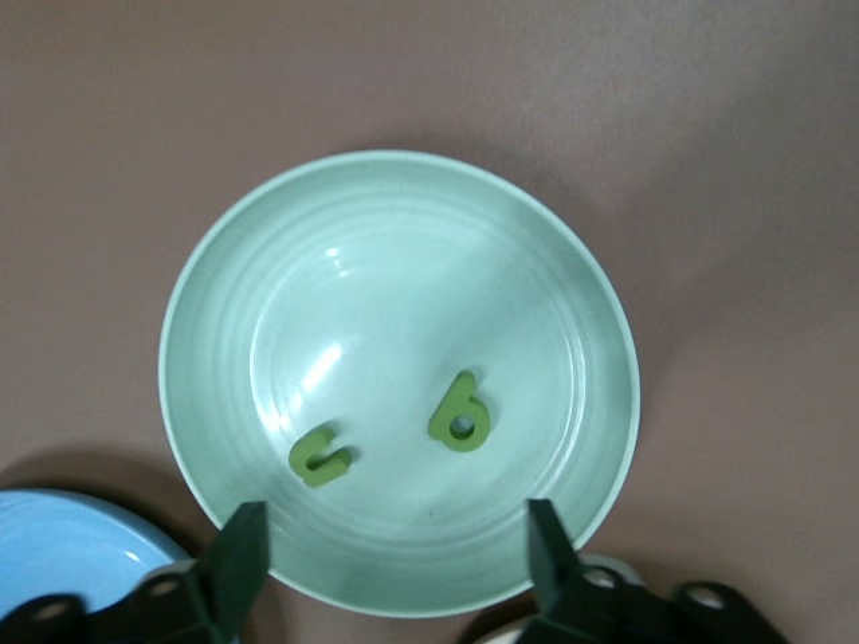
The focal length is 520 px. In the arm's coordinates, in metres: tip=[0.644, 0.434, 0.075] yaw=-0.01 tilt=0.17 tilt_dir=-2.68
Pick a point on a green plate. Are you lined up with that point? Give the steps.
Green plate: at (371, 275)
Where the gripper would land: (429, 432)
Error right in the picture ~ -0.025 m
Error up in the picture ~ 0.068 m
Picture right, in the arm's axes = (cos(yaw), sin(yaw)) = (cos(-0.01), sin(-0.01)) = (1.000, -0.010)
Picture up, in the arm's axes = (-sin(yaw), cos(yaw)) = (0.010, 1.000)
Move = error right * picture right + error up * picture up = -0.025 * (1.000, -0.010) + 0.068 * (0.010, 1.000) = (-0.024, 0.068) m
Goal = tip + move = (0.644, 0.434) + (-0.024, 0.068) = (0.620, 0.502) m
Distance to move = sqrt((-0.024)**2 + 0.068**2) = 0.072 m
Lined up (within 0.02 m)? 0.072 >= 0.02, so no
